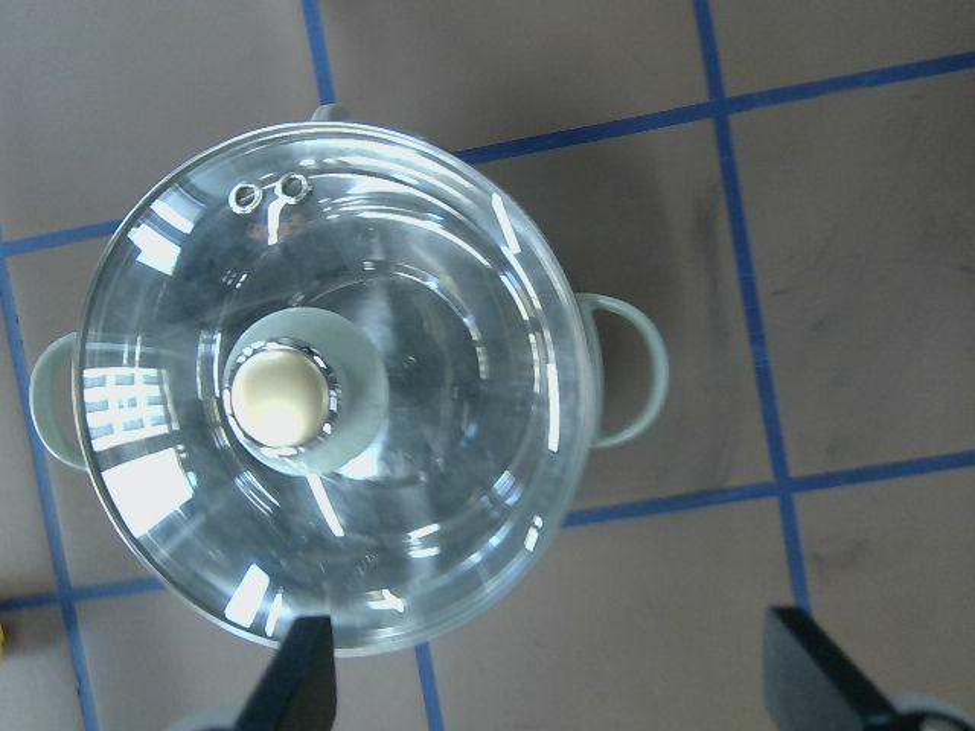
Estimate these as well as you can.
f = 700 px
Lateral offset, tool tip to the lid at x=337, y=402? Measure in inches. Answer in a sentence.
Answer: To line the gripper up with the lid at x=337, y=402, it needs to move 2.8 in left.
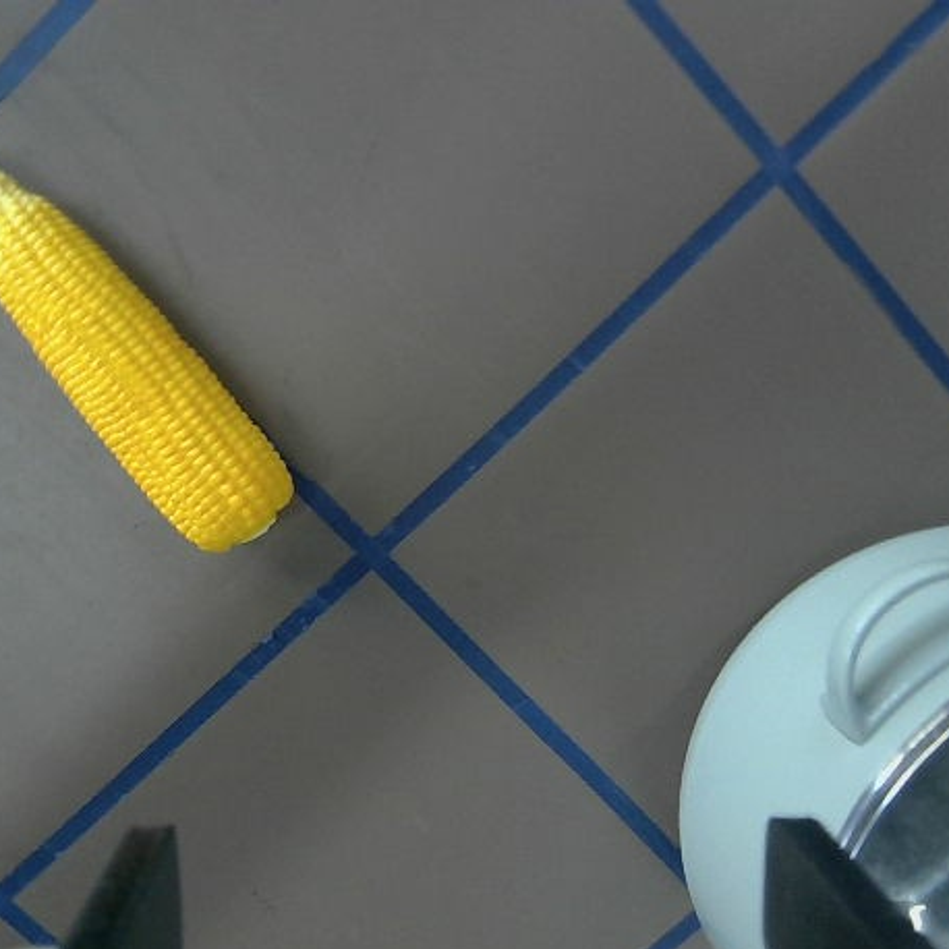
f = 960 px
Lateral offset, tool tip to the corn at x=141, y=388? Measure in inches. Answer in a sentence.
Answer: To line the gripper up with the corn at x=141, y=388, it needs to move 4.1 in left.
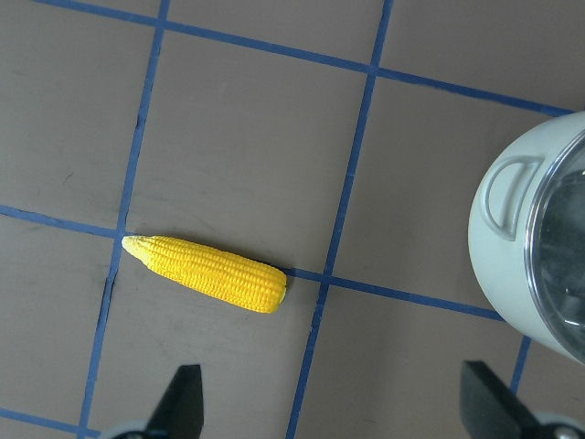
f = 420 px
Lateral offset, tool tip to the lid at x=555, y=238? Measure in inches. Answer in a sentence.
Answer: To line the gripper up with the lid at x=555, y=238, it needs to move 10.1 in right.
